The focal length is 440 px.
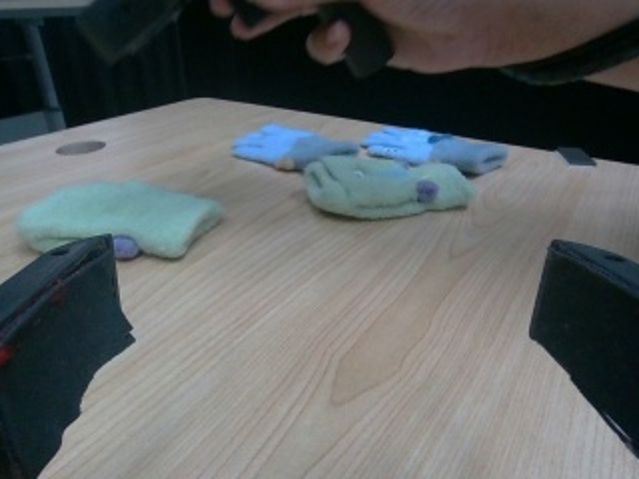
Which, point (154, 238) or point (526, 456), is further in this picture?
point (154, 238)

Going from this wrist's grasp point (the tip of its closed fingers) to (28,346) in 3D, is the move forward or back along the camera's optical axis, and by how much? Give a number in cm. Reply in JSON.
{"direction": "back", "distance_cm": 5.3}

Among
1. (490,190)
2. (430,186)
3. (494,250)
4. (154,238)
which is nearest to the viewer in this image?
(154,238)

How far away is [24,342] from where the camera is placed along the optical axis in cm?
6.1

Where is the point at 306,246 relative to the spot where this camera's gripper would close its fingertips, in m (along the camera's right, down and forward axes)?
(-0.009, -0.003, 0.154)

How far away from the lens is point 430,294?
22.9cm

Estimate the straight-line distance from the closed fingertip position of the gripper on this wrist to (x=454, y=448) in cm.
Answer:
8.7

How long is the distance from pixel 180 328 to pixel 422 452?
11.6cm

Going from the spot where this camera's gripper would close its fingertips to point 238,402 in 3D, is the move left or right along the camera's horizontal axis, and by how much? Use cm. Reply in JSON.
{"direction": "left", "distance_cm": 3.2}

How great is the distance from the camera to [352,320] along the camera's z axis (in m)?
0.21

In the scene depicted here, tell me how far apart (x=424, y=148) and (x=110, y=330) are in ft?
1.18

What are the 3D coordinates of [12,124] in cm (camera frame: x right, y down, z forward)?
(-109.5, -41.1, 146.0)

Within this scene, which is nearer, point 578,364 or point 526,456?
point 578,364

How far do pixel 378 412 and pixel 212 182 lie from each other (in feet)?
0.81

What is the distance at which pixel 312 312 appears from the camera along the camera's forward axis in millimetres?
213

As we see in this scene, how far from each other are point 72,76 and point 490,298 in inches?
81.00

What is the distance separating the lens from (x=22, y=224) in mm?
244

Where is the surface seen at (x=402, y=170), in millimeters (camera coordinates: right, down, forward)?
(58, -49, 314)

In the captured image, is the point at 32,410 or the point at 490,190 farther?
the point at 490,190

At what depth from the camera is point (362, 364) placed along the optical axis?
18.5cm

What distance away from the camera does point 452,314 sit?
0.21 metres

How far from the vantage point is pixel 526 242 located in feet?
0.91

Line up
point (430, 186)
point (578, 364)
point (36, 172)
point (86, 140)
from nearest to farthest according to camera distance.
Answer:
point (578, 364)
point (430, 186)
point (36, 172)
point (86, 140)

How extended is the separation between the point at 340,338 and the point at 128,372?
92 mm

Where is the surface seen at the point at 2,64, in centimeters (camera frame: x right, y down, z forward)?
(-122.5, -67.9, 157.8)

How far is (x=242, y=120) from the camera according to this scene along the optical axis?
0.53m

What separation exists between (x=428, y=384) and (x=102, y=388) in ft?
0.43
